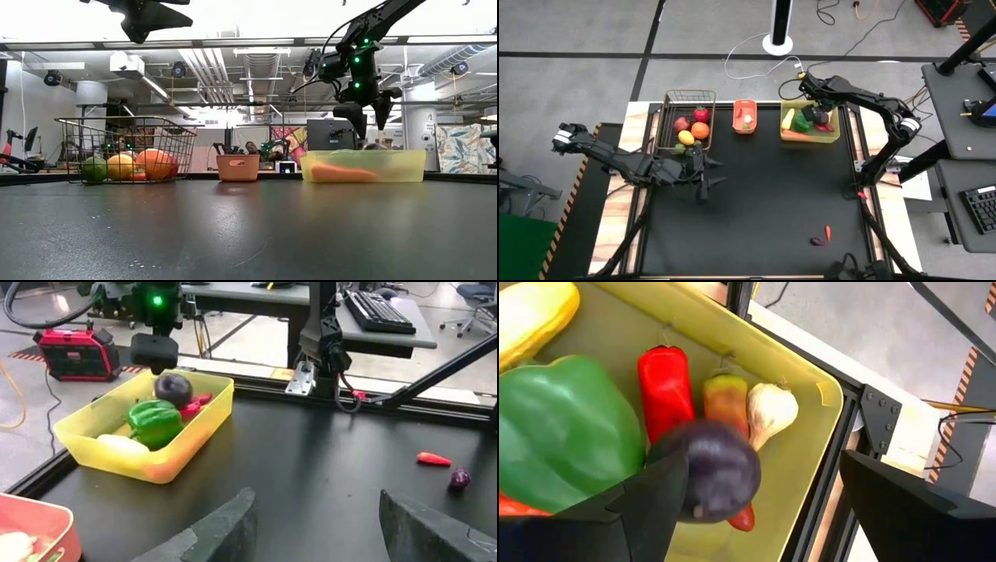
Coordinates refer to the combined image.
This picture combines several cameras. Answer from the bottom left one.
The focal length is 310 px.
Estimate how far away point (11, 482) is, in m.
1.596
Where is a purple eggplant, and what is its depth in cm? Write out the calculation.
Location: (174, 388)
Endpoints: (155, 379), (192, 398)
Apparent size = √((192 - 155)² + (398 - 379)²) = 42 px
True size ≈ 7.0 cm
Depth = focal length · true size / apparent size = 310 · 7.0 / 42 = 51.7 cm
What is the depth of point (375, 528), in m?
0.403
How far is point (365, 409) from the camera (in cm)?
64.8
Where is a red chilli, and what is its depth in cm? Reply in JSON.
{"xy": [432, 459], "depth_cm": 51.0}
